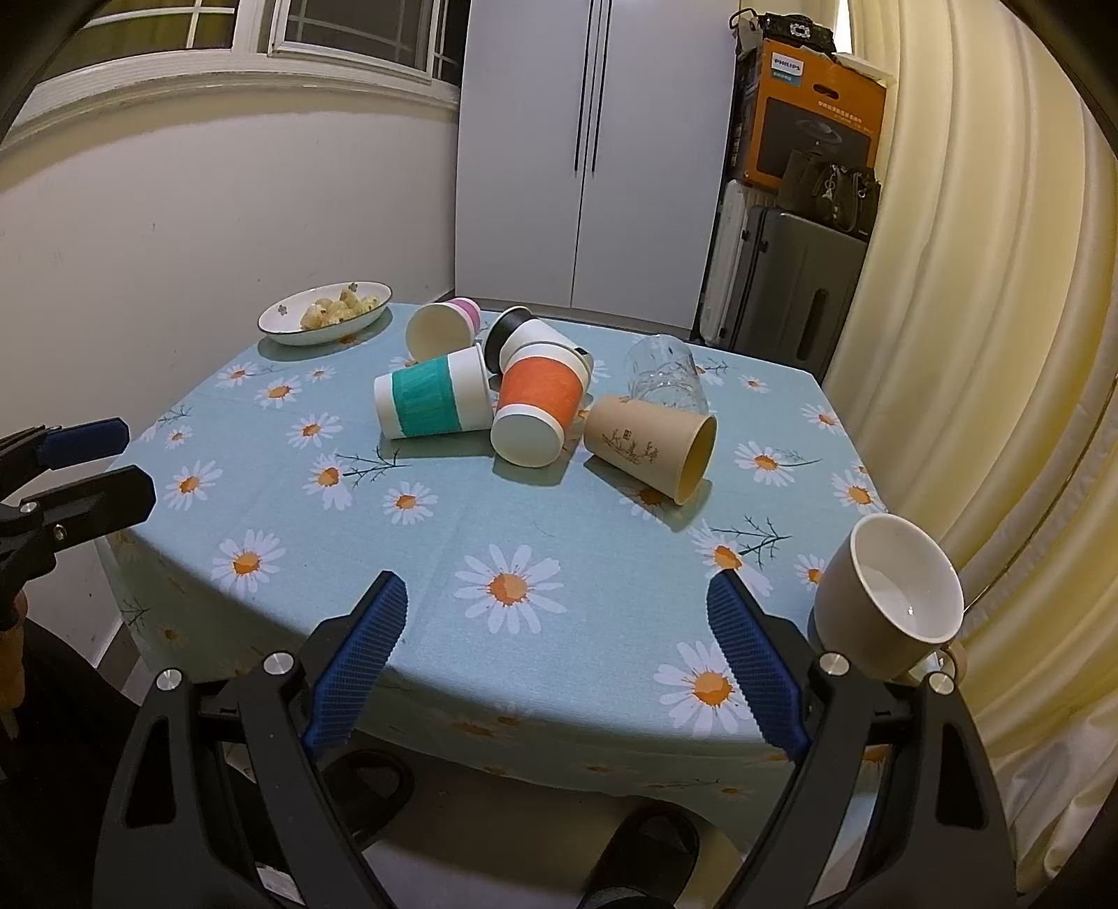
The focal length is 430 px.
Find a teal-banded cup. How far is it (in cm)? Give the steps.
Pixel: (440, 396)
Endpoints: (425, 362), (439, 433)
Apparent span = √((439 - 425)² + (433 - 362)²) = 72 px
True span ≈ 5.9 cm
Depth = focal length × true span / apparent span = 430 × 5.9 / 72 = 35.2 cm
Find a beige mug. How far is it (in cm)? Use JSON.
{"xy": [891, 594], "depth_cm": 21.7}
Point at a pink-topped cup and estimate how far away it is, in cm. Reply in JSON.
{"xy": [440, 329], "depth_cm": 42.6}
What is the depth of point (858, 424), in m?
1.00
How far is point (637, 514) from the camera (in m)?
0.31
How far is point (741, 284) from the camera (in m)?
1.16
